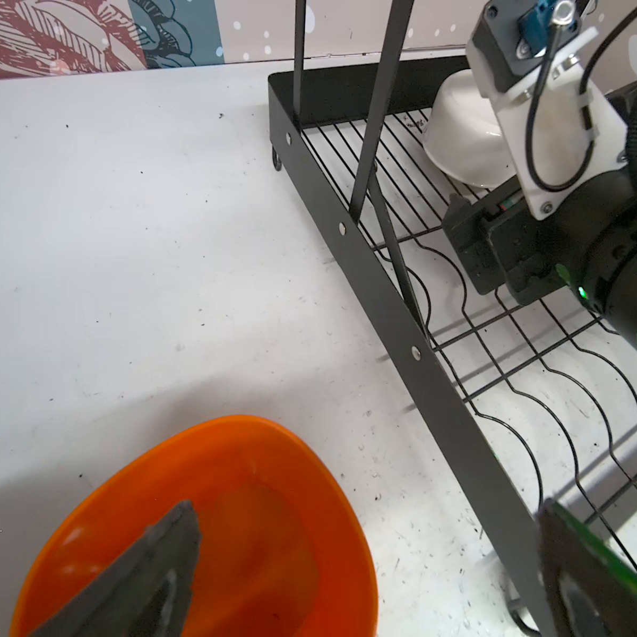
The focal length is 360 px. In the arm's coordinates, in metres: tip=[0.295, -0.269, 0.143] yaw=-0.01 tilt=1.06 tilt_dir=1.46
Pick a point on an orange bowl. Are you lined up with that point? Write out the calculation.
Orange bowl: pixel (283, 578)
Spot straight below the gripper: (326, 538)
Gap right in the picture ~ -0.019 m
Gap up in the picture ~ -0.015 m
Picture right, in the arm's axes = (cos(yaw), sin(yaw)) = (cos(-0.01), sin(-0.01)) = (1.000, -0.010)
Picture up, in the arm's axes = (-sin(yaw), cos(yaw)) = (0.010, 1.000)
Move = gap right * picture right + gap up * picture up = -0.019 * (1.000, -0.010) + (-0.015) * (0.010, 1.000) = (-0.019, -0.015) m
Goal = tip + move = (0.295, -0.269) + (-0.019, -0.015) = (0.276, -0.284) m
Distance to move = sqrt((-0.019)**2 + (-0.015)**2) = 0.024 m
Lined up (within 0.02 m)? 0.024 >= 0.02, so no
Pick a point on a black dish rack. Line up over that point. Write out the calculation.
Black dish rack: pixel (531, 375)
Spot straight below the gripper: (326, 538)
Gap right in the picture ~ 0.156 m
Gap up in the picture ~ 0.103 m
Picture right, in the arm's axes = (cos(yaw), sin(yaw)) = (cos(-0.01), sin(-0.01)) = (1.000, -0.010)
Picture up, in the arm's axes = (-sin(yaw), cos(yaw)) = (0.010, 1.000)
Move = gap right * picture right + gap up * picture up = 0.156 * (1.000, -0.010) + 0.103 * (0.010, 1.000) = (0.157, 0.101) m
Goal = tip + move = (0.295, -0.269) + (0.157, 0.101) = (0.452, -0.168) m
Distance to move = sqrt(0.157**2 + 0.101**2) = 0.187 m
Already lined up (within 0.02 m)? 0.187 >= 0.02, so no
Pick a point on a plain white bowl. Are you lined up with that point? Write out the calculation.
Plain white bowl: pixel (463, 140)
Spot straight below the gripper: (326, 538)
Gap right in the picture ~ 0.105 m
Gap up in the picture ~ 0.282 m
Picture right, in the arm's axes = (cos(yaw), sin(yaw)) = (cos(-0.01), sin(-0.01)) = (1.000, -0.010)
Picture up, in the arm's axes = (-sin(yaw), cos(yaw)) = (0.010, 1.000)
Move = gap right * picture right + gap up * picture up = 0.105 * (1.000, -0.010) + 0.282 * (0.010, 1.000) = (0.108, 0.281) m
Goal = tip + move = (0.295, -0.269) + (0.108, 0.281) = (0.403, 0.012) m
Distance to move = sqrt(0.108**2 + 0.281**2) = 0.301 m
Lined up (within 0.02 m)? 0.301 >= 0.02, so no
